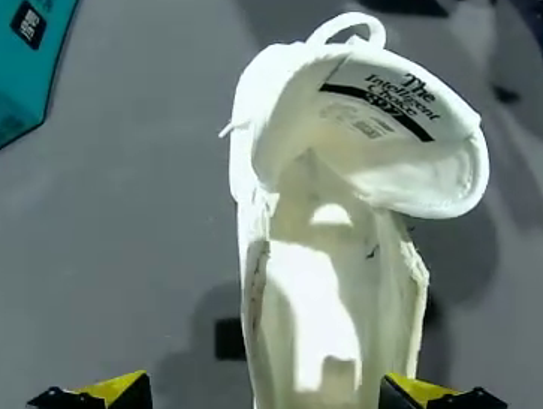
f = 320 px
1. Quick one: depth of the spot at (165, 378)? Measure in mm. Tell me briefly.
202 mm.
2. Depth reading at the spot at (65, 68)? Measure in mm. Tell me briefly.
About 297 mm.
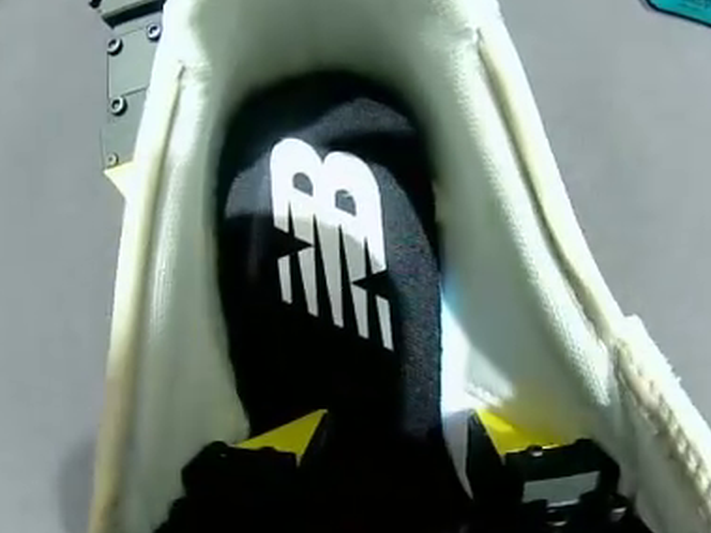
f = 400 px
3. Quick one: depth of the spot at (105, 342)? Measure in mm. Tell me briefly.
136 mm.
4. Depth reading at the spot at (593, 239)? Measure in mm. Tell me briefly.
About 153 mm.
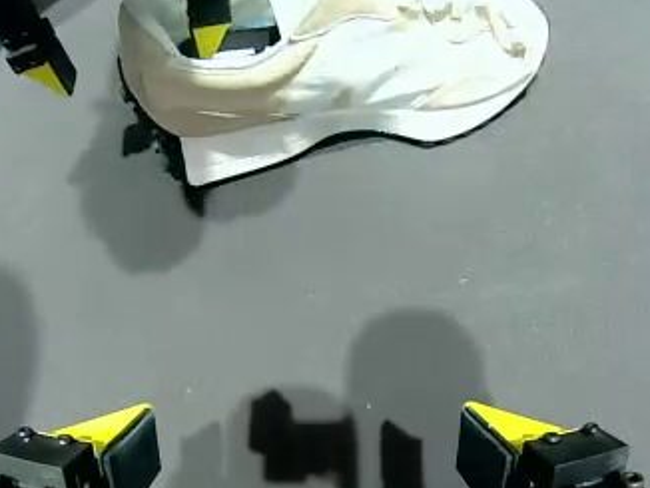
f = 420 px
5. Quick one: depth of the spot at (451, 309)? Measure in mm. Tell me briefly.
228 mm.
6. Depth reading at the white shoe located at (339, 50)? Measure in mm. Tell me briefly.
About 198 mm.
